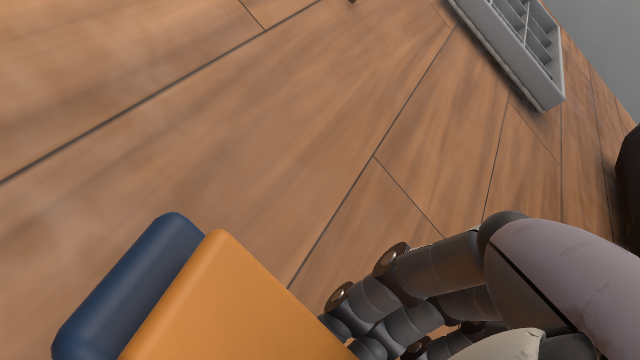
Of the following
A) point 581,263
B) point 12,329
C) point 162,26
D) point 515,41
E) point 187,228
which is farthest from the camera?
point 515,41

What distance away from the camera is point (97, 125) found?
0.272 meters

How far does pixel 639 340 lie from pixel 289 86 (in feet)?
1.184

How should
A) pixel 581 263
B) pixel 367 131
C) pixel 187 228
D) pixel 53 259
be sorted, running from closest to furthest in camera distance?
1. pixel 581 263
2. pixel 187 228
3. pixel 53 259
4. pixel 367 131

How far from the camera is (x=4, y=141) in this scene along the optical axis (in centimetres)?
23.5

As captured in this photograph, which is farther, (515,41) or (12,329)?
(515,41)

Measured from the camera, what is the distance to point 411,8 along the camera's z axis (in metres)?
0.700

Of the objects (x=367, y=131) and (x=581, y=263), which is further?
(x=367, y=131)

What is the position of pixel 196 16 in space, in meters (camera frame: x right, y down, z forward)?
(-0.085, -0.112, 0.374)

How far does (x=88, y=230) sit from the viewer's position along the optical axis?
241 mm

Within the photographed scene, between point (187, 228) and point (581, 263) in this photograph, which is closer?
point (581, 263)

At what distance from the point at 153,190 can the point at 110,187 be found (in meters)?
0.023

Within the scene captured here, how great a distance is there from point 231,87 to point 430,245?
0.254 meters

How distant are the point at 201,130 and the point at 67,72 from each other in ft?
0.256

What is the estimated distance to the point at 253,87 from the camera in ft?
1.243

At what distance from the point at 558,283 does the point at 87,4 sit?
0.996ft

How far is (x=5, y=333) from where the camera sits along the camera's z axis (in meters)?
0.199

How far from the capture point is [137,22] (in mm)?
330

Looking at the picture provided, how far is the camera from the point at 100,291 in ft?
0.393

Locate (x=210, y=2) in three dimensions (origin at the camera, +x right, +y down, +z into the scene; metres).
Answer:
(-0.079, -0.128, 0.394)

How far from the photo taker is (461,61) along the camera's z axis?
0.733m

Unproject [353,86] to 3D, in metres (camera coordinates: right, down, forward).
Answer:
(0.030, -0.083, 0.482)

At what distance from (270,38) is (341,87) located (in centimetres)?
7.6
